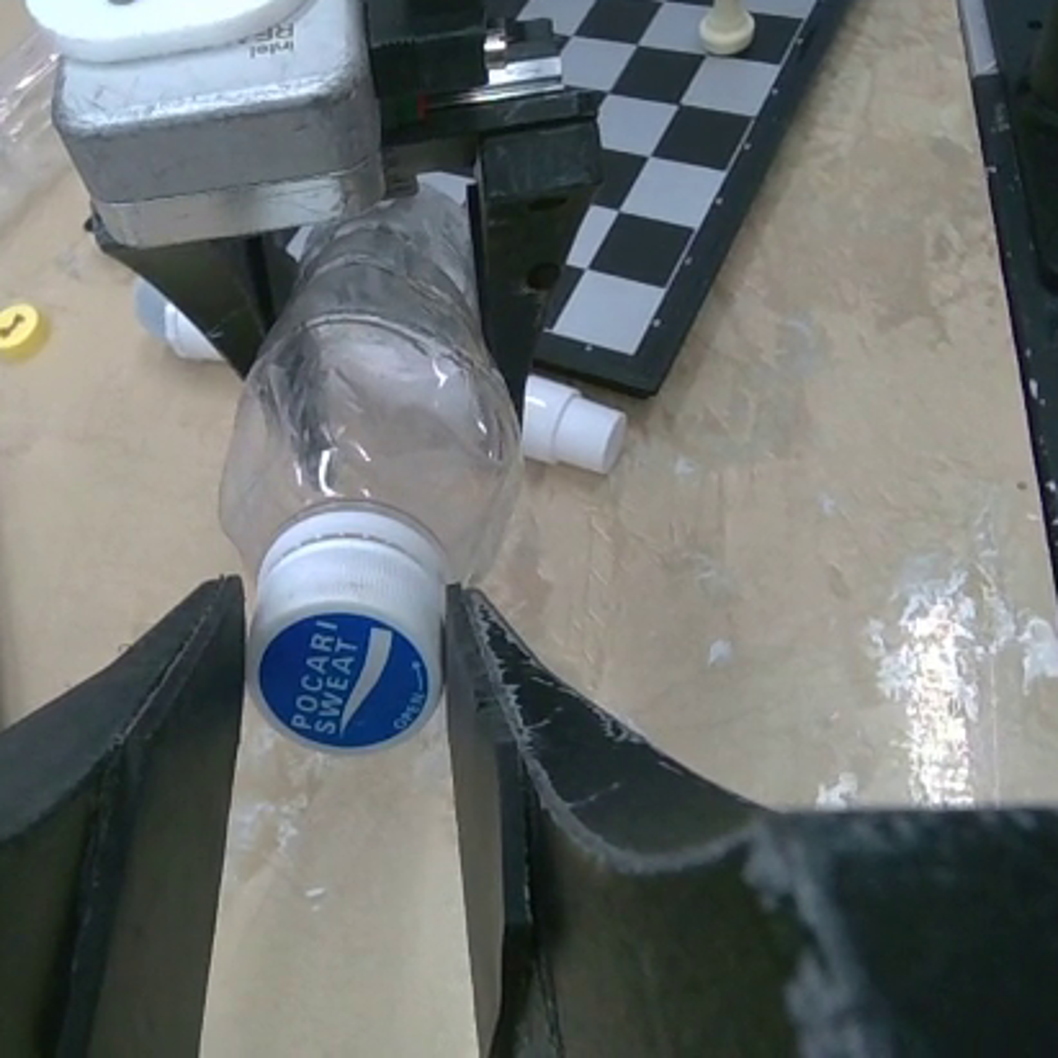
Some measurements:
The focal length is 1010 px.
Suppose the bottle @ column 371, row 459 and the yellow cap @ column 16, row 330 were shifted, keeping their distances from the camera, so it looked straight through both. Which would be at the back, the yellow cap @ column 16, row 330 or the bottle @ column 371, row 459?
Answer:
the yellow cap
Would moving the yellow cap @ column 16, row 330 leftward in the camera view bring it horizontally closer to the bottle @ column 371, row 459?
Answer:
no
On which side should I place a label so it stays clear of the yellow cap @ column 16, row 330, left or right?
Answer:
right
